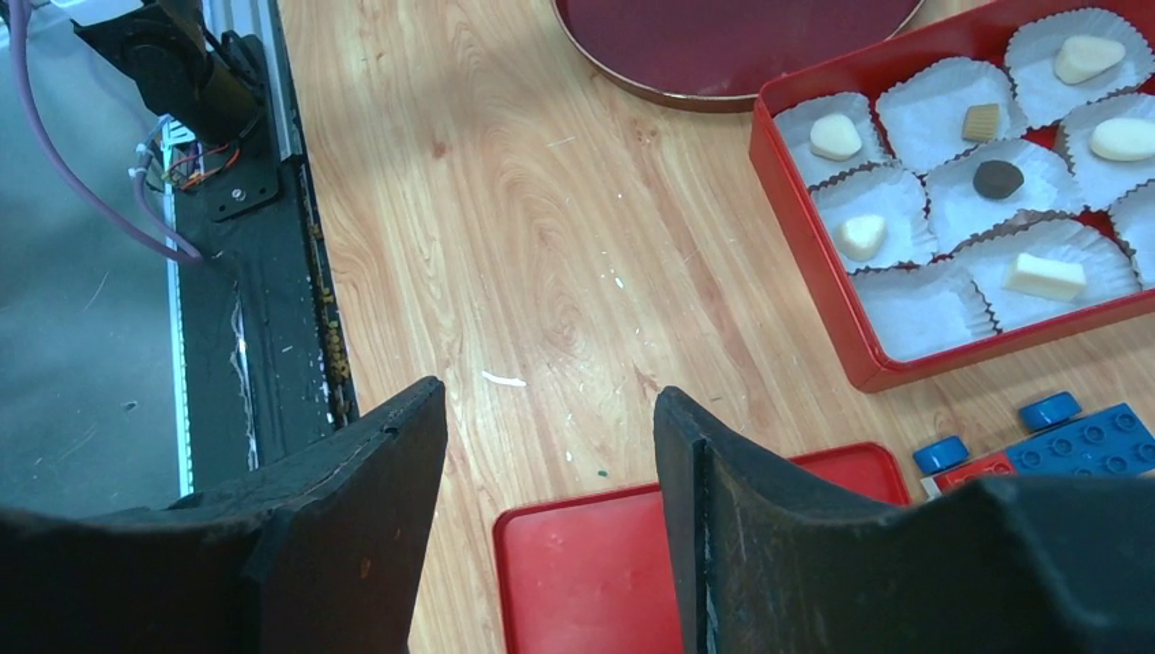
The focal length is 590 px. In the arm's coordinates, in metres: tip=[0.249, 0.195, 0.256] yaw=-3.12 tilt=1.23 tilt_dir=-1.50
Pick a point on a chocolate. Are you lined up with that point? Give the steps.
Chocolate: pixel (996, 176)
Spot straight below the gripper: (626, 478)
Error right in the image ≈ 0.242 m
Error up in the image ≈ 0.177 m
Image right, in the arm's axes = (cos(yaw), sin(yaw)) = (cos(-3.12), sin(-3.12)) = (-1.000, -0.022)
Image up, in the arm's axes = (-sin(yaw), cos(yaw)) = (0.022, -1.000)
Move = error right × image right + error up × image up = 0.242 × (-1.000, -0.022) + 0.177 × (0.022, -1.000) = (-0.238, -0.182) m
New position = tip + move = (0.249, 0.195) + (-0.238, -0.182) = (0.011, 0.013) m
Distance to move = √((-0.238)² + (-0.182)²) = 0.300 m
Lined up (within 0.02 m)? 0.300 ≥ 0.02, so no
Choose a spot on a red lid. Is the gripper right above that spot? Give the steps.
Red lid: pixel (583, 552)
Spot straight below the gripper: (626, 478)
Error right in the image ≈ -0.029 m
Error up in the image ≈ -0.044 m
Image right, in the arm's axes = (cos(yaw), sin(yaw)) = (cos(-3.12), sin(-3.12)) = (-1.000, -0.022)
Image up, in the arm's axes = (-sin(yaw), cos(yaw)) = (0.022, -1.000)
Move = error right × image right + error up × image up = -0.029 × (-1.000, -0.022) + (-0.044) × (0.022, -1.000) = (0.028, 0.045) m
New position = tip + move = (0.249, 0.195) + (0.028, 0.045) = (0.277, 0.240) m
Distance to move = √(0.028² + 0.045²) = 0.053 m
Lined up (within 0.02 m)? 0.053 ≥ 0.02, so no
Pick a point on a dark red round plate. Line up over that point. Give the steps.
Dark red round plate: pixel (691, 53)
Spot straight below the gripper: (626, 478)
Error right in the image ≈ 0.064 m
Error up in the image ≈ 0.324 m
Image right, in the arm's axes = (cos(yaw), sin(yaw)) = (cos(-3.12), sin(-3.12)) = (-1.000, -0.022)
Image up, in the arm's axes = (-sin(yaw), cos(yaw)) = (0.022, -1.000)
Move = error right × image right + error up × image up = 0.064 × (-1.000, -0.022) + 0.324 × (0.022, -1.000) = (-0.057, -0.325) m
New position = tip + move = (0.249, 0.195) + (-0.057, -0.325) = (0.192, -0.130) m
Distance to move = √((-0.057)² + (-0.325)²) = 0.330 m
Lined up before moving (within 0.02 m)? 0.330 ≥ 0.02, so no
